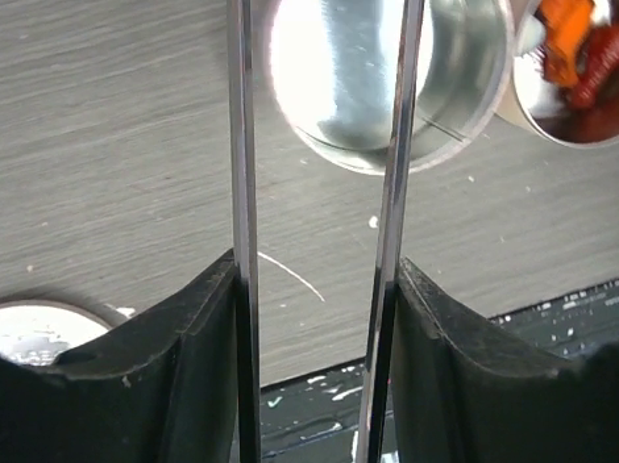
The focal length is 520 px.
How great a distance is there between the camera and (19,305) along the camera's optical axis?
13.88 inches

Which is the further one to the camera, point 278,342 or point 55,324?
point 278,342

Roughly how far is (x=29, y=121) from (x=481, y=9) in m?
0.28

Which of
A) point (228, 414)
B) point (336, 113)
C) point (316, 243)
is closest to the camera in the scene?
point (228, 414)

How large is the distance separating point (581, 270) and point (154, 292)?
1.129 ft

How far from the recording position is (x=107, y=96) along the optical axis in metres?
0.32

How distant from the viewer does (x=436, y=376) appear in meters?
0.07

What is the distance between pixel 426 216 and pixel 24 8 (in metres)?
0.29

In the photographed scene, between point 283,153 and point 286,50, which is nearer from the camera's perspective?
point 286,50

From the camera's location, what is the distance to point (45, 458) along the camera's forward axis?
0.05m

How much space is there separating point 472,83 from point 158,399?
0.29 m

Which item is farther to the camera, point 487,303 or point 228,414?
point 487,303

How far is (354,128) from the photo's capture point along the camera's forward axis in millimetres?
346

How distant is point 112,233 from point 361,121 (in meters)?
0.18

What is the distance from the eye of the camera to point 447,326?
3.57 inches

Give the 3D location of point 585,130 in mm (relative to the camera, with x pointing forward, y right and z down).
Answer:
(335, 184, -67)

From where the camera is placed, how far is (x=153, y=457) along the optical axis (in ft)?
0.22

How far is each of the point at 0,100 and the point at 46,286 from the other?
0.13 metres

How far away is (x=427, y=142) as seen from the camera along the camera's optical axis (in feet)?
1.07

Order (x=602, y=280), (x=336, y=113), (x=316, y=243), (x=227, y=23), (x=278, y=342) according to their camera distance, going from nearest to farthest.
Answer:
(x=227, y=23)
(x=336, y=113)
(x=316, y=243)
(x=278, y=342)
(x=602, y=280)

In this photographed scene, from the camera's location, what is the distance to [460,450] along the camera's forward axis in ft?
0.21

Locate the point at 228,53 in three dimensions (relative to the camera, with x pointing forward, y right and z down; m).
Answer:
(0.316, -0.050, -0.111)

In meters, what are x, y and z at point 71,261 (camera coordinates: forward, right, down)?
(0.354, -0.161, 0.020)
